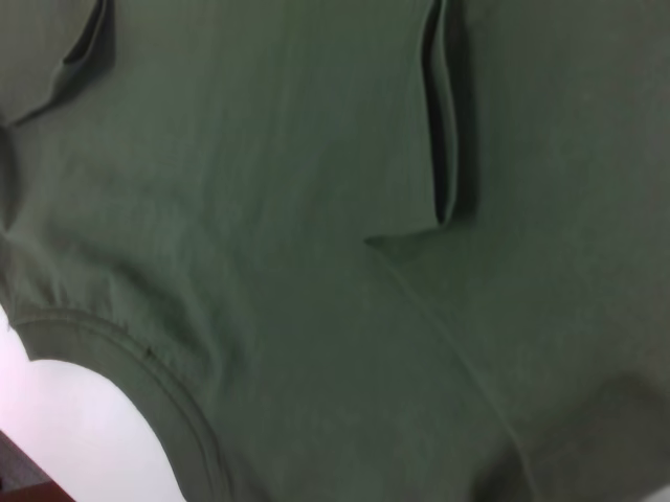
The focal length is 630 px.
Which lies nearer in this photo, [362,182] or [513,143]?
[513,143]

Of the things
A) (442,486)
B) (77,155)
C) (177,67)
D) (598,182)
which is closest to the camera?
(598,182)

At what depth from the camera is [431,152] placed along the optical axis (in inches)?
8.63

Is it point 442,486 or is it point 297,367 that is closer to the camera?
point 442,486

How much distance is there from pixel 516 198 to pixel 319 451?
0.406 feet

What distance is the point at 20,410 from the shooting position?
381mm

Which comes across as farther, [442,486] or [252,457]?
[252,457]

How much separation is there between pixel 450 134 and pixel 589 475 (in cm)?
11.5

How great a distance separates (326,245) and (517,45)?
100 mm

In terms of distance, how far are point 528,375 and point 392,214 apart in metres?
0.072

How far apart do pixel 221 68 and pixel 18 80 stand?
16.6 centimetres

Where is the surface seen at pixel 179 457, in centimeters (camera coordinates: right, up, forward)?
(-7.4, -9.4, 29.3)

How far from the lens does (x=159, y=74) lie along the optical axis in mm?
313

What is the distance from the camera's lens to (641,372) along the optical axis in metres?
0.183

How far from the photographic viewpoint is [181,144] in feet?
0.992

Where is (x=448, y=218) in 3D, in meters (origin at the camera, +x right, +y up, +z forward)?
(0.037, 0.012, 0.218)

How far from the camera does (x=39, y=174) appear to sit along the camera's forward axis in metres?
0.368

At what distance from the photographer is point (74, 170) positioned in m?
0.349

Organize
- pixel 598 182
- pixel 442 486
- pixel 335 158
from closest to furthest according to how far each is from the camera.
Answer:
pixel 598 182, pixel 442 486, pixel 335 158

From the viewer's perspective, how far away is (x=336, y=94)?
25.0 cm

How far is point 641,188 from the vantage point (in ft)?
0.608

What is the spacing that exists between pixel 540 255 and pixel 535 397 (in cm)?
4.5

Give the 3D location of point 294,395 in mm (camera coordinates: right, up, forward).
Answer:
(-19, -58, 258)
